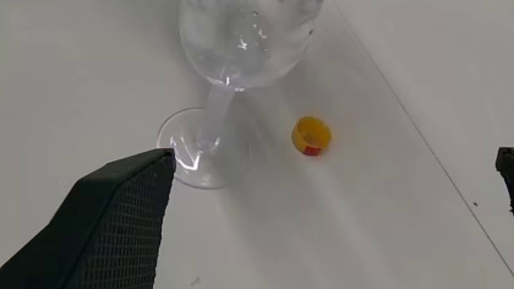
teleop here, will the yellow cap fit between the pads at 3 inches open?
Yes

